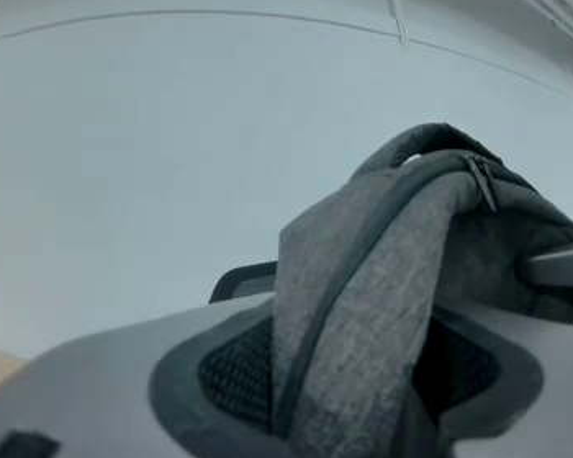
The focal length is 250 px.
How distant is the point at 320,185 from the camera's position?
0.79 metres

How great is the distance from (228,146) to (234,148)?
0.02 meters

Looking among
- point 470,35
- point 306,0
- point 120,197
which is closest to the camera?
point 120,197

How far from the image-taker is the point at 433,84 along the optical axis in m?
0.87

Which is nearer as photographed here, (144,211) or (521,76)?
(144,211)

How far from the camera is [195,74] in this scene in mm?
748

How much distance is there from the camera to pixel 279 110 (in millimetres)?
780

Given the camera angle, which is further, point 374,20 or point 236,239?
point 374,20

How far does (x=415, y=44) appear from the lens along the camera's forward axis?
34.25 inches

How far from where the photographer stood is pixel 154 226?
2.387 ft

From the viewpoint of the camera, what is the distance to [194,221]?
0.74 m

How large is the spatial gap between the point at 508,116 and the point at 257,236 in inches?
57.90

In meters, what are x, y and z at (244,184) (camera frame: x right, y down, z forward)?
(-0.130, -0.134, 0.762)

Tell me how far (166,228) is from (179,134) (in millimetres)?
286

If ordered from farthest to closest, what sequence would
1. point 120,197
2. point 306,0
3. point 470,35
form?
point 470,35 > point 306,0 > point 120,197

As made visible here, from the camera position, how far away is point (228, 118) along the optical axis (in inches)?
29.89

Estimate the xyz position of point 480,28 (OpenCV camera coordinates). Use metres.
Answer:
(1.238, -1.308, 0.958)

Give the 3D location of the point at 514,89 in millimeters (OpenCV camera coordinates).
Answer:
(1422, -847, 968)

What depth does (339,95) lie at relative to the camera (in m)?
0.81

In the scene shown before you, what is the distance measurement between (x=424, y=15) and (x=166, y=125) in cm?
141.3

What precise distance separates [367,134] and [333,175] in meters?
0.21

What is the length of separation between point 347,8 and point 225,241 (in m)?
1.12

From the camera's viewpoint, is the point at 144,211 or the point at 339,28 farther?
the point at 339,28
